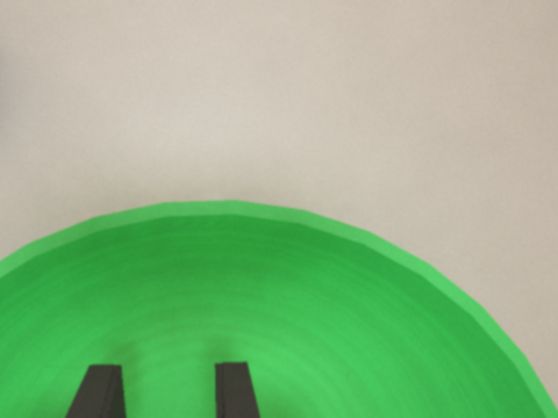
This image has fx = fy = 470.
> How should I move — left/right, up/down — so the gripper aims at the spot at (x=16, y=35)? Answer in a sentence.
In the plane normal to the approach direction, the tool must move to align with the spot at (x=16, y=35) by 1.8 inches left and 3.1 inches up.
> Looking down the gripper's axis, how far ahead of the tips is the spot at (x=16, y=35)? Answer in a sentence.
Moving straight along its axis, the tool tip reaches the level of the spot at (x=16, y=35) after 2.3 inches.
